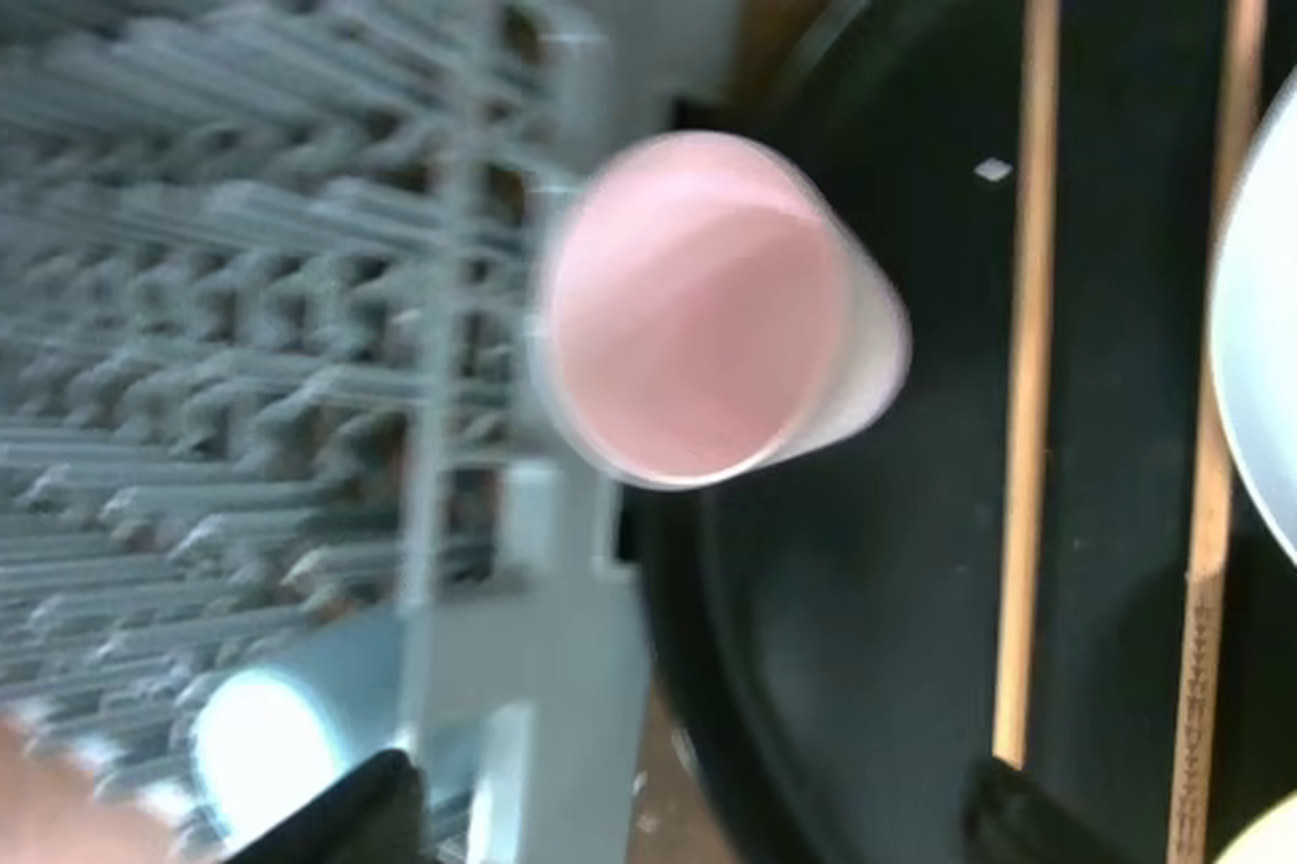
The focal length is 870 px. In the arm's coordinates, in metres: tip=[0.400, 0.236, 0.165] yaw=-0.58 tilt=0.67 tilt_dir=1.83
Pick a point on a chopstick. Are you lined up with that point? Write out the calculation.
Chopstick: pixel (1242, 57)
Going straight down, the gripper lands at: (993, 607)
Error right in the picture: about 0.058 m
Error up in the picture: about 0.136 m
Picture right, in the arm's axes = (cos(yaw), sin(yaw)) = (cos(-0.58), sin(-0.58)) = (0.836, -0.548)
Picture up, in the arm's axes = (-sin(yaw), cos(yaw)) = (0.548, 0.836)
Move = error right * picture right + error up * picture up = 0.058 * (0.836, -0.548) + 0.136 * (0.548, 0.836) = (0.123, 0.082) m
Goal = tip + move = (0.400, 0.236) + (0.123, 0.082) = (0.523, 0.318) m
Length of the move = sqrt(0.123^2 + 0.082^2) = 0.148 m
Lined up (within 0.02 m)? 0.148 >= 0.02, so no
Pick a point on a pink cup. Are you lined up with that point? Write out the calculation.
Pink cup: pixel (726, 343)
Going straight down, the gripper lands at: (993, 607)
Error right in the picture: about -0.054 m
Error up in the picture: about 0.069 m
Picture right, in the arm's axes = (cos(yaw), sin(yaw)) = (cos(-0.58), sin(-0.58)) = (0.836, -0.548)
Picture up, in the arm's axes = (-sin(yaw), cos(yaw)) = (0.548, 0.836)
Move = error right * picture right + error up * picture up = -0.054 * (0.836, -0.548) + 0.069 * (0.548, 0.836) = (-0.007, 0.087) m
Goal = tip + move = (0.400, 0.236) + (-0.007, 0.087) = (0.393, 0.323) m
Length of the move = sqrt((-0.007)^2 + 0.087^2) = 0.087 m
Lined up (within 0.02 m)? 0.087 >= 0.02, so no
